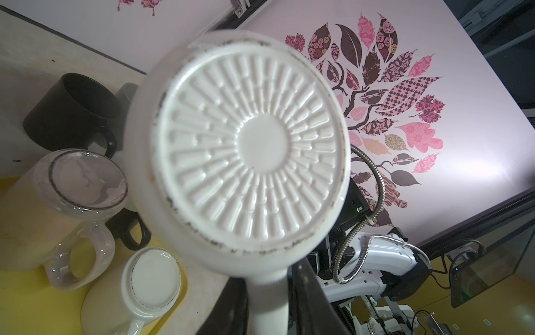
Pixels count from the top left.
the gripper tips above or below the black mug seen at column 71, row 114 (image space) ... below
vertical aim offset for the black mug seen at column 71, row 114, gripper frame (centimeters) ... up 2.1
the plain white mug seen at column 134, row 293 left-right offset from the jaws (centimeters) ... left 15.7
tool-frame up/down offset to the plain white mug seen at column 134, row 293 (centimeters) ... down 14.0
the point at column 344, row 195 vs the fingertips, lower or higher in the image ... higher
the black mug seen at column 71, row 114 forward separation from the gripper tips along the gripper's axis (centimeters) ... 21.2
